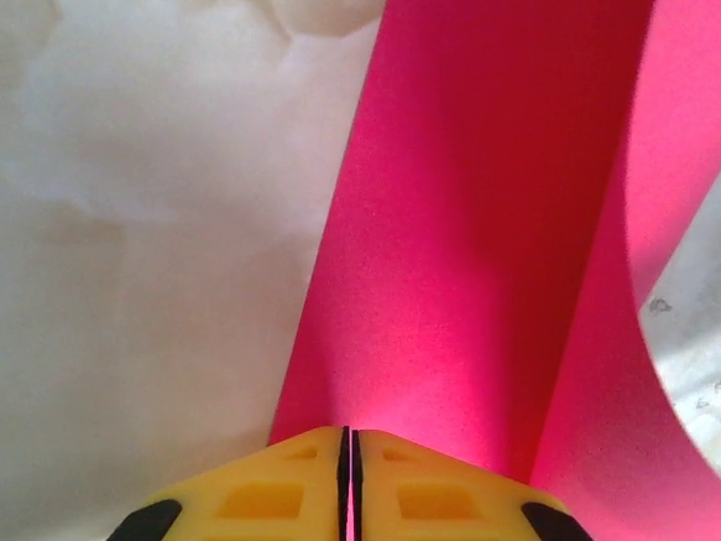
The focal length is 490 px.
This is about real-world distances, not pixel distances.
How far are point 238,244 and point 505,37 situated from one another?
0.055m

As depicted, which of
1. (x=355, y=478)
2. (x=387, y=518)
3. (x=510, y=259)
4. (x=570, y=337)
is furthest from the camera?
(x=570, y=337)

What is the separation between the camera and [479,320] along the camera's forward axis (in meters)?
0.107

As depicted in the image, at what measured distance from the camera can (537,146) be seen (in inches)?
3.74

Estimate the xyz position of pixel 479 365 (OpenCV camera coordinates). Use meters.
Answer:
(0.027, 0.022, 0.113)

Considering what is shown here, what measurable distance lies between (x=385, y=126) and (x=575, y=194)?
52mm

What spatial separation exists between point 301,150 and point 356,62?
1.5 centimetres

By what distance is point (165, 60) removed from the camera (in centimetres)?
5.9

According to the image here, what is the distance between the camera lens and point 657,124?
10.9 cm

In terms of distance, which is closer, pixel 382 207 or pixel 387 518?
pixel 387 518

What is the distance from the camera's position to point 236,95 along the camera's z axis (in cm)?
6.5

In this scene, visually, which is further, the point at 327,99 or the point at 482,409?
the point at 482,409

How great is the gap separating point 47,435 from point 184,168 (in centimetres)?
4.5

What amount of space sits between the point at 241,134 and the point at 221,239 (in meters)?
0.015

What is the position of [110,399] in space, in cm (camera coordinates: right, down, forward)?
(-3.8, 2.0, 7.3)

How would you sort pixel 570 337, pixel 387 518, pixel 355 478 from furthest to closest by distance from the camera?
pixel 570 337, pixel 355 478, pixel 387 518

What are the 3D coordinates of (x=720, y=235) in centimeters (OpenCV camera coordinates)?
(10.6, -1.0, 14.4)

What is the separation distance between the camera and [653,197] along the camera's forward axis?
12.0 cm

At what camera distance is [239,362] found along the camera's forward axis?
3.20 inches

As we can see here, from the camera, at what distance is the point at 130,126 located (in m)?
0.060

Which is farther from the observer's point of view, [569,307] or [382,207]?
[569,307]

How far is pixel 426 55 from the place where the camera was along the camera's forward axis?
7.5cm

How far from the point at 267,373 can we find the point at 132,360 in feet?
0.074
